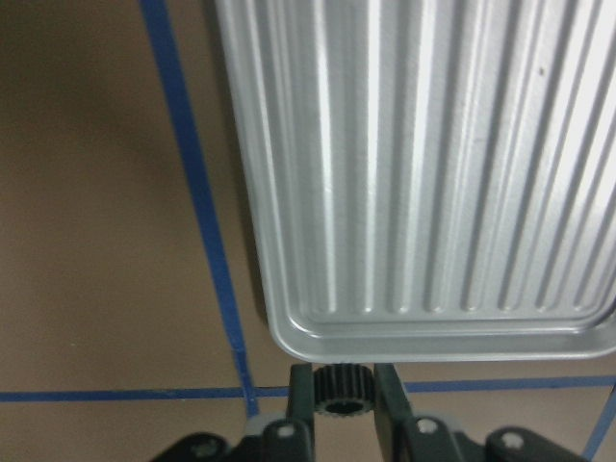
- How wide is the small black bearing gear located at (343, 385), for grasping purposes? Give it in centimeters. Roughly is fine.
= 2
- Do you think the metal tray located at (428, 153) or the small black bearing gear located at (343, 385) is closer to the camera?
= small black bearing gear
